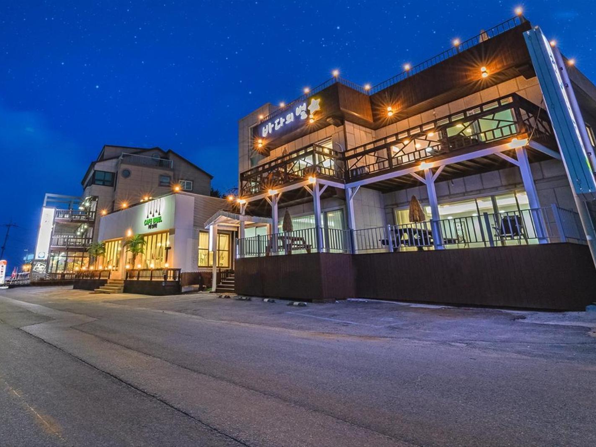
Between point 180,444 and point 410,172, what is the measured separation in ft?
41.1

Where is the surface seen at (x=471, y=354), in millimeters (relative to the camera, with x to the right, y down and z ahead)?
(2681, 2053, 4942)

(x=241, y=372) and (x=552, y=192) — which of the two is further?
(x=552, y=192)

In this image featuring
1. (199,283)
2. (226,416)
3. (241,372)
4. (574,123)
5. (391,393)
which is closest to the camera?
(226,416)

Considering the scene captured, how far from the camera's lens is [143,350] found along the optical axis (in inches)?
198

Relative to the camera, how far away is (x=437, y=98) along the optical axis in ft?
48.9

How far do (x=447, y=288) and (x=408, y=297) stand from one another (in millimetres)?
1360

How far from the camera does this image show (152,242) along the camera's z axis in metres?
22.3

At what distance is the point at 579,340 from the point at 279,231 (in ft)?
46.6

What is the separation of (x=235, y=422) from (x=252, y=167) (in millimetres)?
19294

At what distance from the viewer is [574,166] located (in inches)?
254

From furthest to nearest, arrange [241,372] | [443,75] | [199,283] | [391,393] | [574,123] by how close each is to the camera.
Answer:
1. [199,283]
2. [443,75]
3. [574,123]
4. [241,372]
5. [391,393]

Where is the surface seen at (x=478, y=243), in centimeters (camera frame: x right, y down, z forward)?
(701, 78, 1245)

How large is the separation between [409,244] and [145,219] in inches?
770

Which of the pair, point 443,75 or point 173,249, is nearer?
point 443,75

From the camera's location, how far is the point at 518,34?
1307cm

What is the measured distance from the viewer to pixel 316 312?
9.51 metres

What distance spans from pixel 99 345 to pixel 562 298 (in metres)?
11.2

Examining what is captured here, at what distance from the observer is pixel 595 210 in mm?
12963

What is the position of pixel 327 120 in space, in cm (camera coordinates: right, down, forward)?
(147, -556, 1641)

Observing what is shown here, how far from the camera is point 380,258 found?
1199 cm

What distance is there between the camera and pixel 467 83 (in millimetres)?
14142

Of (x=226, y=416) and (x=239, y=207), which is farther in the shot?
(x=239, y=207)
